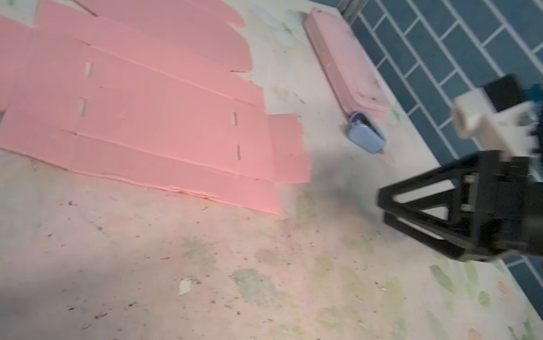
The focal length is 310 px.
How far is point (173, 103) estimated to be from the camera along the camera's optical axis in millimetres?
330

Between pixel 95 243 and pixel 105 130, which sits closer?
pixel 95 243

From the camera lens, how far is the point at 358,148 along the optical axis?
18.85 inches

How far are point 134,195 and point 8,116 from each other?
103 mm

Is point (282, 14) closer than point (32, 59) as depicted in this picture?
No

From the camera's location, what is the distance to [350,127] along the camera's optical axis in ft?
1.631

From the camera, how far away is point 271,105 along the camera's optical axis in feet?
1.378

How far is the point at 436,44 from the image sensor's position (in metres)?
0.673

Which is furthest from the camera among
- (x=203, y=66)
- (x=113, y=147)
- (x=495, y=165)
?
(x=203, y=66)

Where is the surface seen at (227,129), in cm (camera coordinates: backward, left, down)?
(-35.0, 5.0, -3.8)

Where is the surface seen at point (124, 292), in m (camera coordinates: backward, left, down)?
(-0.202, 0.105, 0.081)

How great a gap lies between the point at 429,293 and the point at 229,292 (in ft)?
0.922

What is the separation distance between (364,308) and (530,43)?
52.1cm

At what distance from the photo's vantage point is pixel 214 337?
0.215 meters

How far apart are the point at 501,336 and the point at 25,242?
1.856 ft

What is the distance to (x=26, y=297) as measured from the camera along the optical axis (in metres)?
0.172

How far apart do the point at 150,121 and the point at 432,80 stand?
590 mm

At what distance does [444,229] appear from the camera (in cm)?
24.4

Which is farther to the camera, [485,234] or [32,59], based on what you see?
[32,59]

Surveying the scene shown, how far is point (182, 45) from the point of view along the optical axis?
39.0 cm

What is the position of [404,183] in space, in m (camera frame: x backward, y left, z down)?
(-0.273, -0.113, 0.013)

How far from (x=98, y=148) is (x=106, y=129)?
0.021 meters

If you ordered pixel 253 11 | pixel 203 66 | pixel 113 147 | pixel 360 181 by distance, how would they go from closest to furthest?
1. pixel 113 147
2. pixel 203 66
3. pixel 360 181
4. pixel 253 11
